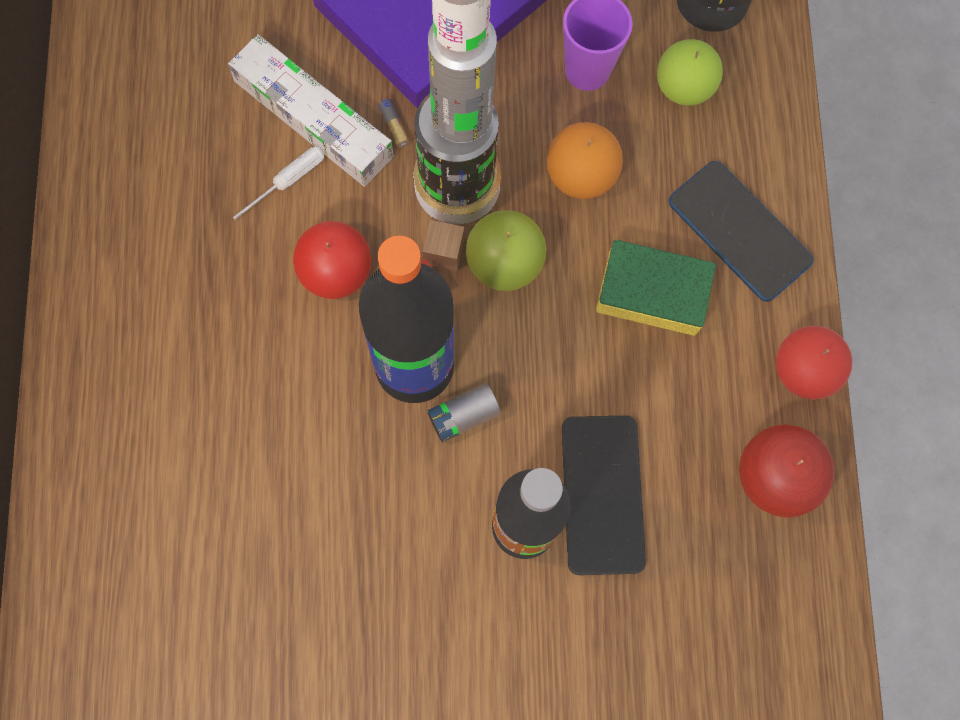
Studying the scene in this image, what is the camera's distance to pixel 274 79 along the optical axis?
1139 millimetres

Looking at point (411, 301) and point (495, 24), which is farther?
point (495, 24)

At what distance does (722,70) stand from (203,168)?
0.527 meters

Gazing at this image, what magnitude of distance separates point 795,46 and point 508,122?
0.312 meters

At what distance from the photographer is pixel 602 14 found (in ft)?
3.726

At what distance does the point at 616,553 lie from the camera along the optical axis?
1.055 meters

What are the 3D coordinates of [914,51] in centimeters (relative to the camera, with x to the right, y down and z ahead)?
(71.3, -50.6, 189.5)

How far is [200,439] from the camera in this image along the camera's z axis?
1.083 metres

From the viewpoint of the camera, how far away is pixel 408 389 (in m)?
1.043

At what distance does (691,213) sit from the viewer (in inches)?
45.00

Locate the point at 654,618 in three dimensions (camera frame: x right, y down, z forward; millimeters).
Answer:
(158, 235, 1049)

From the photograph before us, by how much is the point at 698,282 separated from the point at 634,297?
0.063 m

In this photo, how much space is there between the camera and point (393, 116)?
1158 mm

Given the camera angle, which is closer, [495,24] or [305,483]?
[305,483]

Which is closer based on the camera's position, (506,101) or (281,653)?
(281,653)

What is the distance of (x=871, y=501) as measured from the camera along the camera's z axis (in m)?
1.701

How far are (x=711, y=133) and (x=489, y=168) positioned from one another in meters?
0.260
